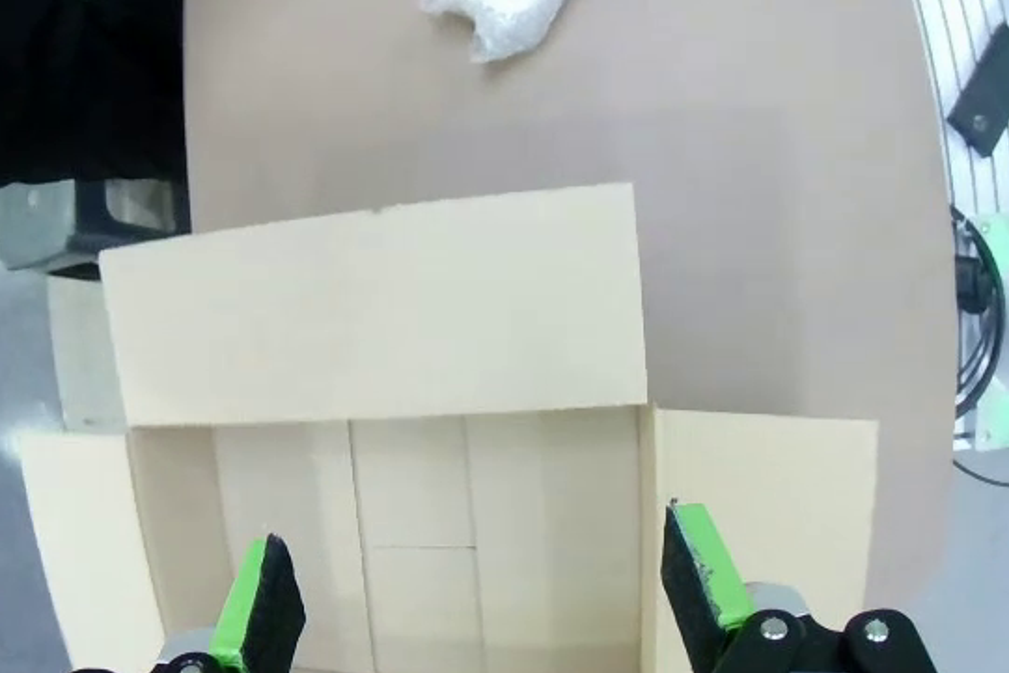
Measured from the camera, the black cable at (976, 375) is 50.3 cm away.
